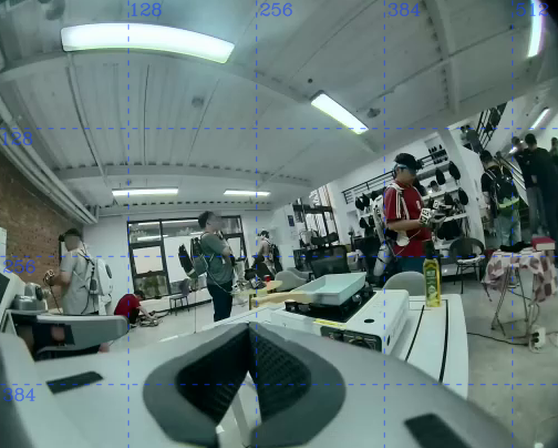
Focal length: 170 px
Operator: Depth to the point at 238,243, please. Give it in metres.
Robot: 4.45m.
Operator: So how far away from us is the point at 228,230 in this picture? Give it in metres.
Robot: 4.47m.
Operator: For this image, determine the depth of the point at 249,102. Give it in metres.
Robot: 1.79m.
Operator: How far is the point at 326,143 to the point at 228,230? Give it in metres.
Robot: 3.16m.
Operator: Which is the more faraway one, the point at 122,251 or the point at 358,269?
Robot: The point at 122,251.
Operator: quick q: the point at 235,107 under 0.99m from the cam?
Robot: No.
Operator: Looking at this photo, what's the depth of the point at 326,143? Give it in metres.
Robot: 3.01m.
